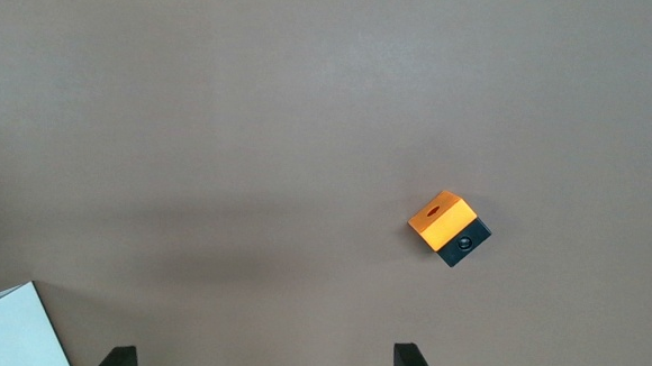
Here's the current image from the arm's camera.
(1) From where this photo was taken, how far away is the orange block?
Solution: Depth: 56.8 cm.
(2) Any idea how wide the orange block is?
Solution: Just about 7.1 cm.
